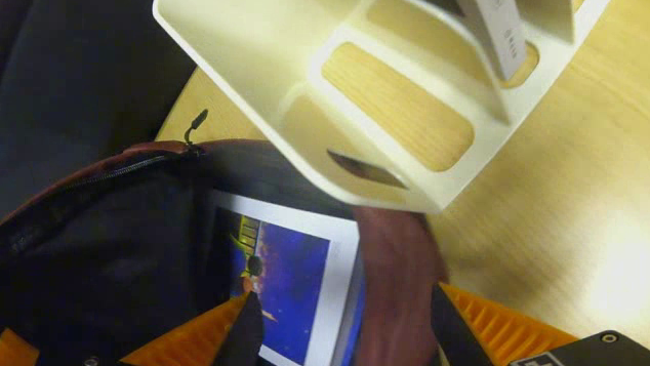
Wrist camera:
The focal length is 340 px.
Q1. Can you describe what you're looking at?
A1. I see an open dark bag with a white-bordered blue book or picture inside it, next to a pale plastic rack on a wooden surface, with my orange and black gripper fingers at the bottom.

Q2. is the camera less than 400 mm away from the white bookshelf @ (287, 40)
(Y/N)
A2. Y

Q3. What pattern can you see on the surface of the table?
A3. Light wood grain

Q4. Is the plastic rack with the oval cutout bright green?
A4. No, the plastic rack is white or cream.

Q5. I'd like the distance from the camera to pixel (308, 316). [millimetres] No need to be exact. Answer in a sentence.
A5. Pixel (308, 316) appears at a camera distance of 230 mm.

